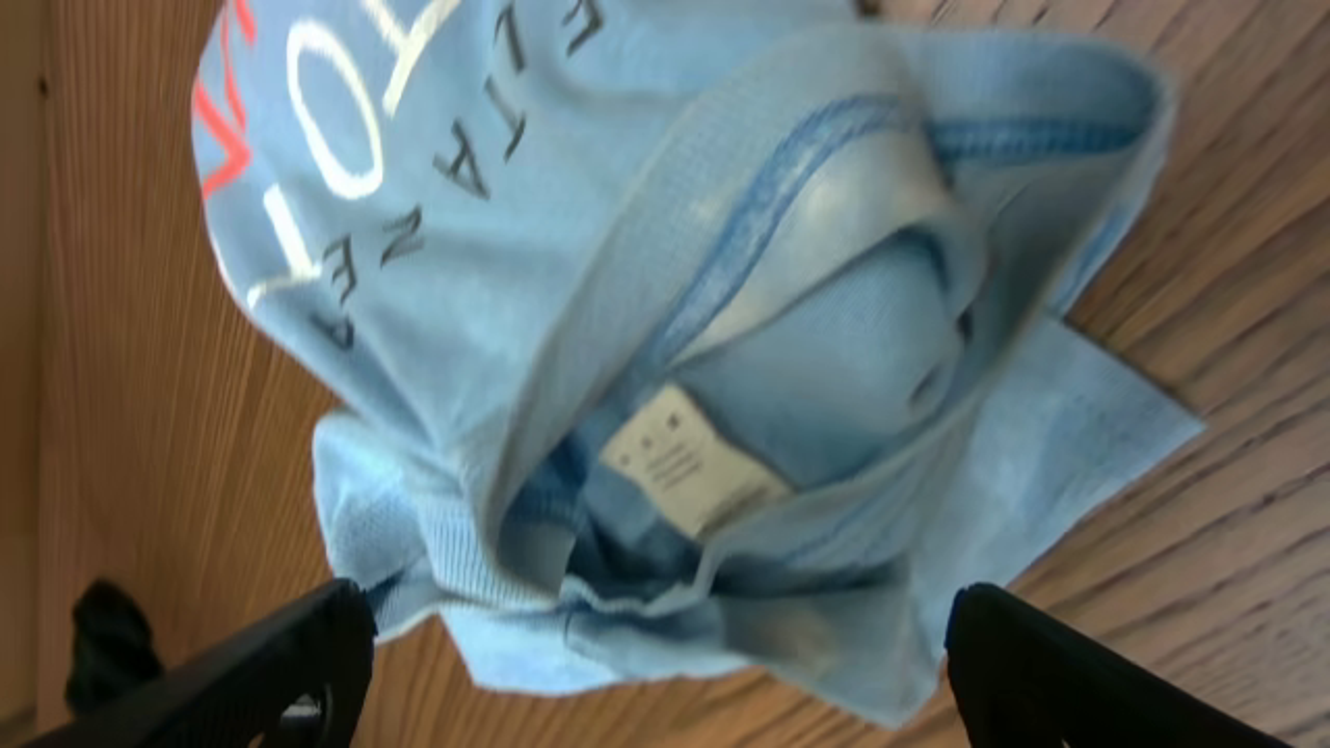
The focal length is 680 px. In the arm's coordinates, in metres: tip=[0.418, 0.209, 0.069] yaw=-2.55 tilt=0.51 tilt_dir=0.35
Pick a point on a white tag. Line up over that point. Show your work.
White tag: pixel (732, 481)
Where the gripper would land: (757, 500)
Error right in the picture ≈ -0.005 m
Error up in the picture ≈ 0.003 m
Picture right, in the arm's axes = (cos(yaw), sin(yaw)) = (cos(-2.55), sin(-2.55)) = (-0.830, -0.558)
Picture up, in the arm's axes = (-sin(yaw), cos(yaw)) = (0.558, -0.830)
Move = error right × picture right + error up × picture up = -0.005 × (-0.830, -0.558) + 0.003 × (0.558, -0.830) = (0.006, 0.000) m
Target = tip + move = (0.418, 0.209) + (0.006, 0.000) = (0.424, 0.209) m
Distance to move = √(0.006² + 0.000²) = 0.006 m
Already lined up (within 0.02 m)? 0.006 < 0.02, so yes
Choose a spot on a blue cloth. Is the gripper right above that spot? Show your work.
Blue cloth: pixel (570, 204)
Where the gripper would land: (757, 500)
Error right in the picture ≈ -0.037 m
Error up in the picture ≈ 0.054 m
Picture right, in the arm's axes = (cos(yaw), sin(yaw)) = (cos(-2.55), sin(-2.55)) = (-0.830, -0.558)
Picture up, in the arm's axes = (-sin(yaw), cos(yaw)) = (0.558, -0.830)
Move = error right × picture right + error up × picture up = -0.037 × (-0.830, -0.558) + 0.054 × (0.558, -0.830) = (0.061, -0.024) m
Target = tip + move = (0.418, 0.209) + (0.061, -0.024) = (0.479, 0.185) m
Distance to move = √(0.061² + (-0.024)²) = 0.066 m
Lined up (within 0.02 m)? 0.066 ≥ 0.02, so no
